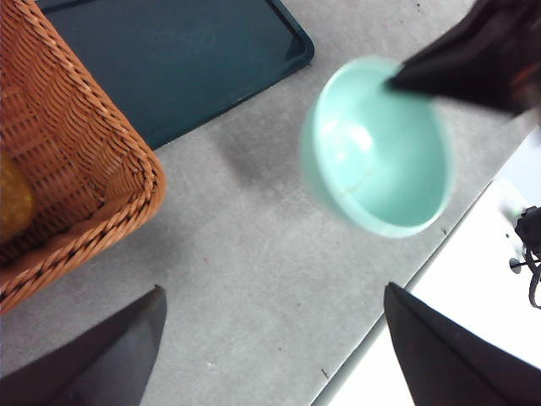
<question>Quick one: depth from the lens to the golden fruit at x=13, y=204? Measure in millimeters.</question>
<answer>The depth is 239 mm.</answer>
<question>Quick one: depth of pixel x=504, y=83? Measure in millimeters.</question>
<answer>The depth is 213 mm.</answer>
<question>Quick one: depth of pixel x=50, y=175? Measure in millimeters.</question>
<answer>The depth is 288 mm.</answer>
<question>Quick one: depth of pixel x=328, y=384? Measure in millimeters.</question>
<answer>The depth is 327 mm.</answer>
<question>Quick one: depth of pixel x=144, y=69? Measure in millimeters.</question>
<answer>The depth is 354 mm.</answer>
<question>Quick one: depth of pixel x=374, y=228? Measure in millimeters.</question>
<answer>The depth is 247 mm.</answer>
